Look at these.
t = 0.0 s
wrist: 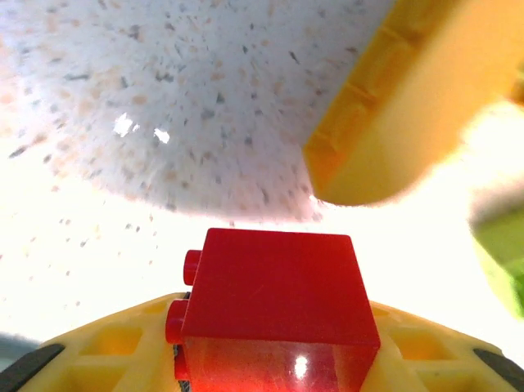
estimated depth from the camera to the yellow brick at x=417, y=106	0.064m.
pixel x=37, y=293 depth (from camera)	0.136m.
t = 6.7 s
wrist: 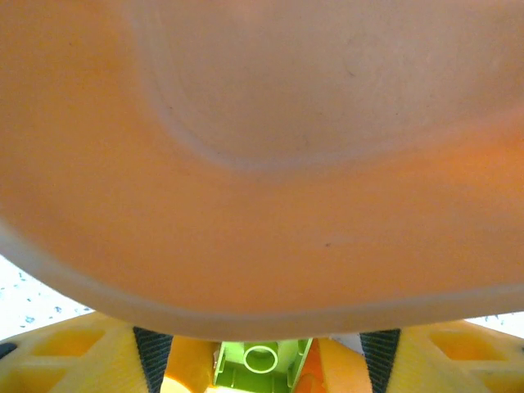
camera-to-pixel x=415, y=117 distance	0.102m.
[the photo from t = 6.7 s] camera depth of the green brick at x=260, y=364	0.122m.
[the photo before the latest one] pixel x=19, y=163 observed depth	0.103m.
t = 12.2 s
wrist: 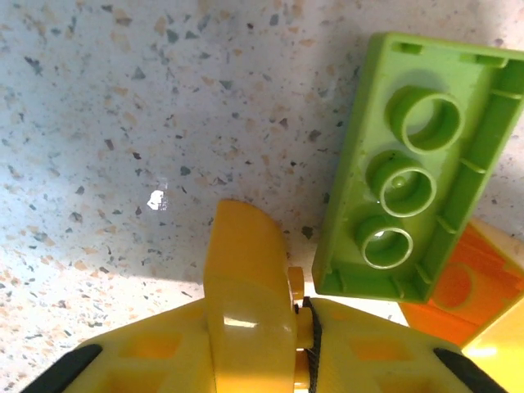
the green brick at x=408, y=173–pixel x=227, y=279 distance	0.049m.
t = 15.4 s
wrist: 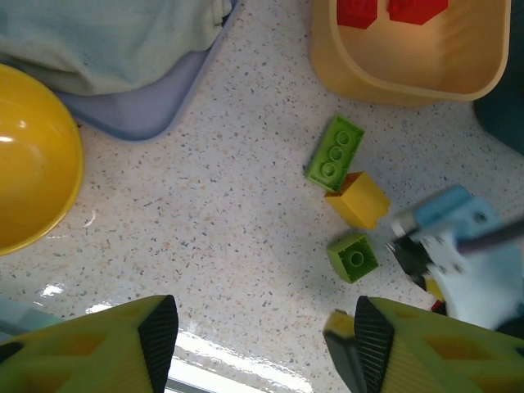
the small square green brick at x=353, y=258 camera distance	0.283m.
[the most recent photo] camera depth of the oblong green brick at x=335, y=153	0.285m.
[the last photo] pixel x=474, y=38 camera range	0.285m.
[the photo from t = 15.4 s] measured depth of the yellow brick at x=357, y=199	0.264m.
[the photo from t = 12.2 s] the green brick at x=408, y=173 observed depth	0.076m.
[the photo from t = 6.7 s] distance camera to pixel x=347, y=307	0.049m.
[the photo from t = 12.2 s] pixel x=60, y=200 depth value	0.089m.
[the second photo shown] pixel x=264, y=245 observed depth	0.067m.
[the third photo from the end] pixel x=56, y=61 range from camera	0.073m.
